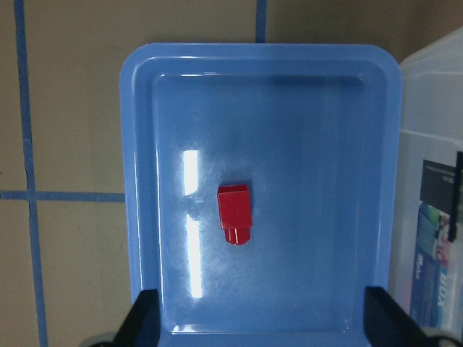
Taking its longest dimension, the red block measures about 5.8 cm.
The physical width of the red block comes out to 3.1 cm.
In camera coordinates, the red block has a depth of 31.5 cm.
